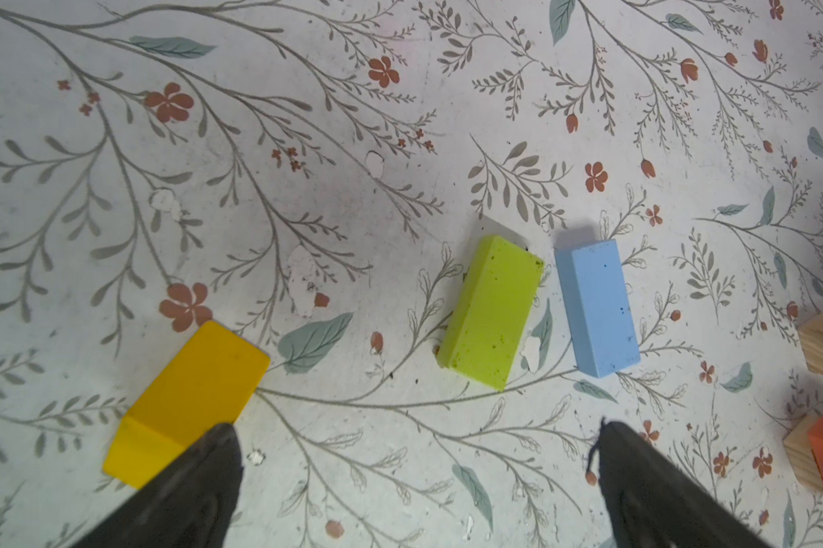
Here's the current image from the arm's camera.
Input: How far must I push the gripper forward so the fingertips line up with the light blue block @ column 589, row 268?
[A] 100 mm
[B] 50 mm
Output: [A] 100 mm
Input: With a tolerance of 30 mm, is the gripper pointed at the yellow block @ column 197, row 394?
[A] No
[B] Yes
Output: [A] No
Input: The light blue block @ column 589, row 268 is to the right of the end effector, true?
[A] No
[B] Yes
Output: [B] Yes
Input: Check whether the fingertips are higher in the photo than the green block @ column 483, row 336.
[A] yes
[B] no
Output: [B] no
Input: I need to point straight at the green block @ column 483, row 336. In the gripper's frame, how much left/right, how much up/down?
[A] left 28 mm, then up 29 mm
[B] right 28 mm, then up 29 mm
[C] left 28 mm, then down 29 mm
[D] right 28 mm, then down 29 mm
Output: [D] right 28 mm, then down 29 mm
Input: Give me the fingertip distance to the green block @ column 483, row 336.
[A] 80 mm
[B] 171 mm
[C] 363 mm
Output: [A] 80 mm
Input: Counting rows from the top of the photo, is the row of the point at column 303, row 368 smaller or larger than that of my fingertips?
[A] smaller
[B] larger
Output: [A] smaller
